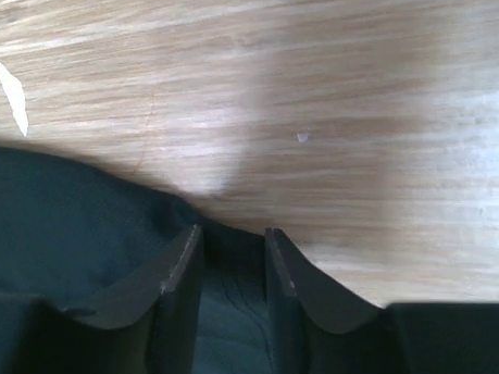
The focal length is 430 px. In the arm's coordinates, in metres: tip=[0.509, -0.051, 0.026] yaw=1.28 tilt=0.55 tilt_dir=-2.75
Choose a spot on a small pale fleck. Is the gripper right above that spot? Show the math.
Small pale fleck: at (12, 86)
Spot straight below the gripper: (240, 220)
Error right in the picture ~ -0.096 m
Error up in the picture ~ 0.041 m
Picture right, in the arm's axes = (cos(yaw), sin(yaw)) = (cos(1.28), sin(1.28)) = (0.287, 0.958)
Picture up, in the arm's axes = (-sin(yaw), cos(yaw)) = (-0.958, 0.287)
Move = error right * picture right + error up * picture up = -0.096 * (0.287, 0.958) + 0.041 * (-0.958, 0.287) = (-0.067, -0.080) m
Target = tip + move = (0.509, -0.051) + (-0.067, -0.080) = (0.442, -0.131) m
Distance to move = sqrt((-0.067)**2 + (-0.080)**2) = 0.104 m
Lined up (within 0.02 m)? 0.104 >= 0.02, so no
